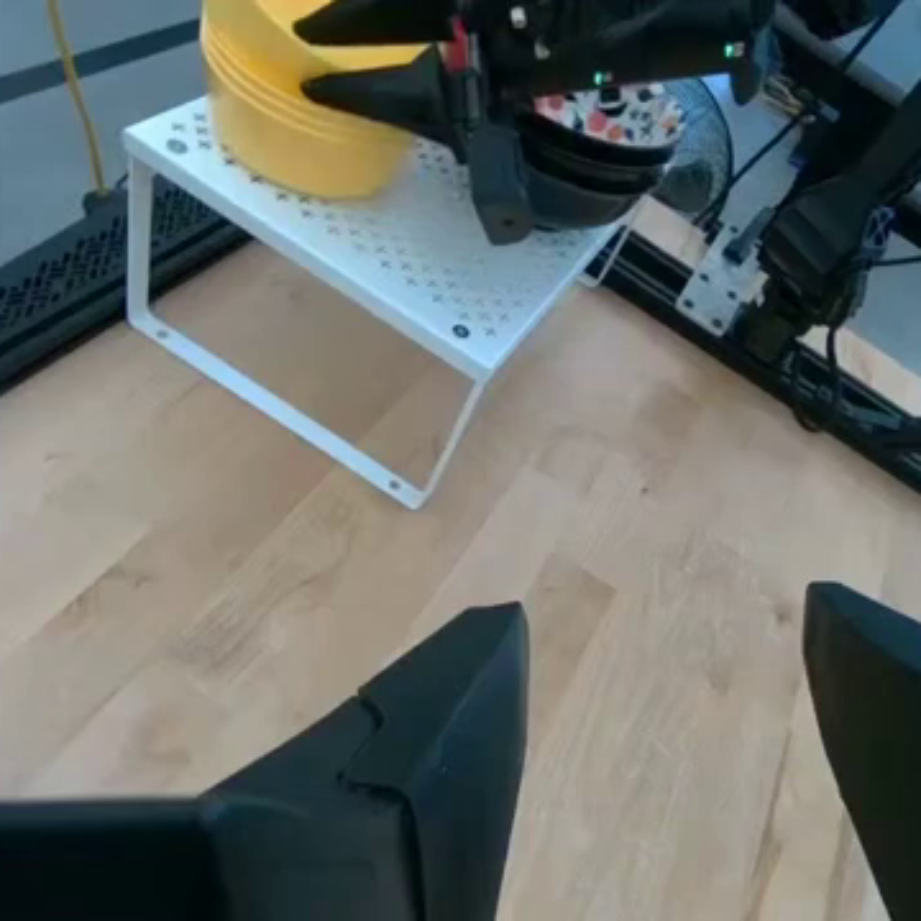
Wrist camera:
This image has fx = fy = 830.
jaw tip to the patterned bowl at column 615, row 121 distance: 38.7 centimetres.
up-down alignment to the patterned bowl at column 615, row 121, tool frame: Up by 7.9 centimetres.
